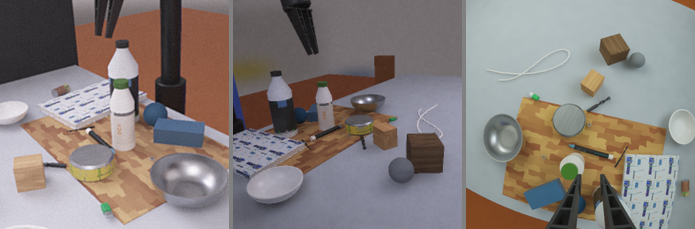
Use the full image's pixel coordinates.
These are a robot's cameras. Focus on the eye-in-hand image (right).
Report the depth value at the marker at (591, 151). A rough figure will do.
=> The marker at (591, 151) sits about 39 centimetres away.
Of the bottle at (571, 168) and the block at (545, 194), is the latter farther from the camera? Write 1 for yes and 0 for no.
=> 1
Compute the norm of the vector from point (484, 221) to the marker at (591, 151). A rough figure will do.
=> Around 161 centimetres, point to point.
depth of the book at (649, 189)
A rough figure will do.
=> The book at (649, 189) sits about 36 centimetres away.
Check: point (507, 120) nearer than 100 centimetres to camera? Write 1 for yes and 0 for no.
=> 1
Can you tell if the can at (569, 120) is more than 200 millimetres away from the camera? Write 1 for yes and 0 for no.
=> 1
